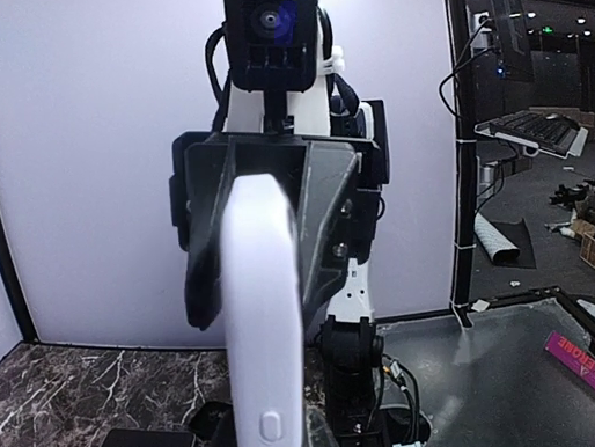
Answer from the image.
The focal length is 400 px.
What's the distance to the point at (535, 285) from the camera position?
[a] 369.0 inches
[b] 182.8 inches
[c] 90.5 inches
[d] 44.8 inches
c
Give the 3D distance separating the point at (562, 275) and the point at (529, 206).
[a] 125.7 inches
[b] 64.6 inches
b
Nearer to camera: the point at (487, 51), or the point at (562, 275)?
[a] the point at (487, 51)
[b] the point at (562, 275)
a
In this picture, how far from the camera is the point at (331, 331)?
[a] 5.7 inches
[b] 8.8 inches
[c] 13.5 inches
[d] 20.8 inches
d
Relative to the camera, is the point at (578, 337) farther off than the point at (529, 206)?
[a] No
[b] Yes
a
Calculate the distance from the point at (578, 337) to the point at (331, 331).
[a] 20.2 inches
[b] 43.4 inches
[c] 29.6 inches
a
